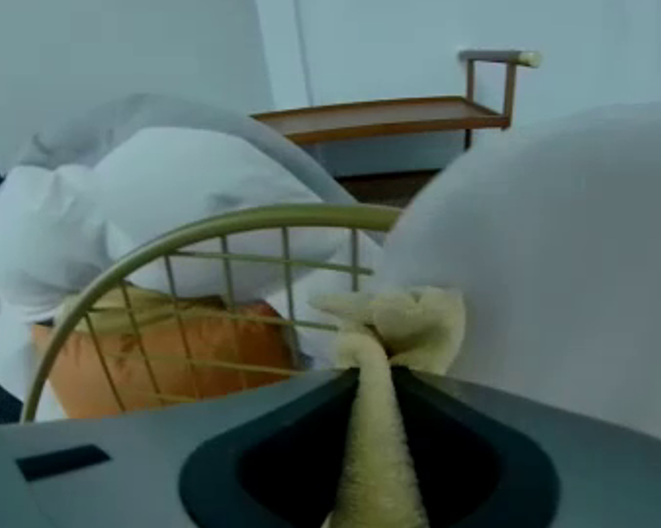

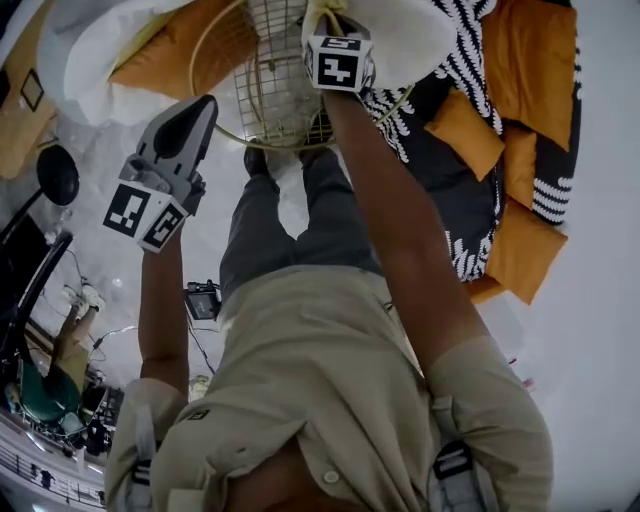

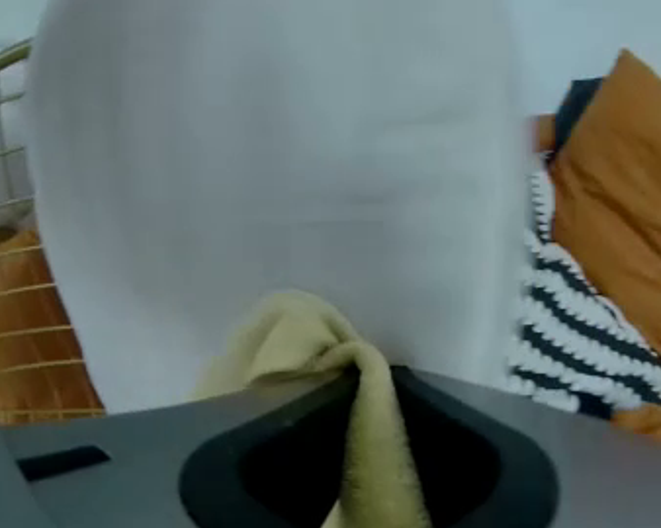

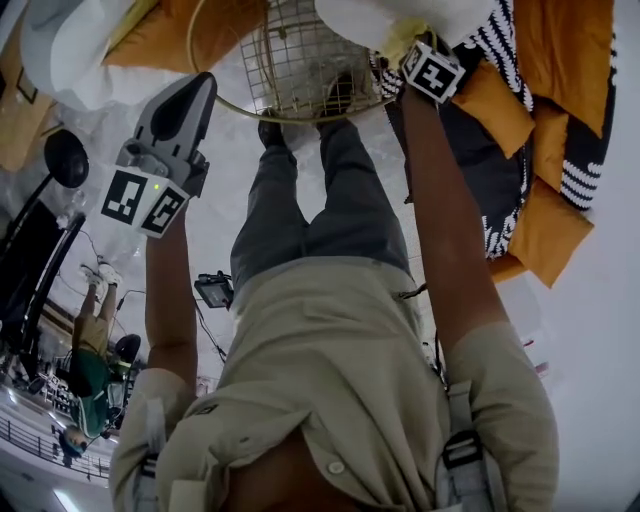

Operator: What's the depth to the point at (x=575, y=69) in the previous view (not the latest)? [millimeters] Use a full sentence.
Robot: The point at (x=575, y=69) in the previous view (not the latest) sits 437 millimetres from the camera.
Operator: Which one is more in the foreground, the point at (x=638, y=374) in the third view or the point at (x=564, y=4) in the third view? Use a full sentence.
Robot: Measured from the camera, the closer of the point at (x=638, y=374) in the third view and the point at (x=564, y=4) in the third view is the point at (x=638, y=374) in the third view.
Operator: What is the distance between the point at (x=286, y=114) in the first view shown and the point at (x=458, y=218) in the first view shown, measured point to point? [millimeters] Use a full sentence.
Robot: Going straight from the point at (x=286, y=114) in the first view shown to the point at (x=458, y=218) in the first view shown covers 758 millimetres.
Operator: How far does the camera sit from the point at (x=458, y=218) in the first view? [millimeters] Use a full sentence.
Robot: The point at (x=458, y=218) in the first view has a depth from the camera of 114 millimetres.
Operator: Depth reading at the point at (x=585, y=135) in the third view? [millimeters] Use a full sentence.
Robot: From where the picture was taken, the point at (x=585, y=135) in the third view is about 351 millimetres away.
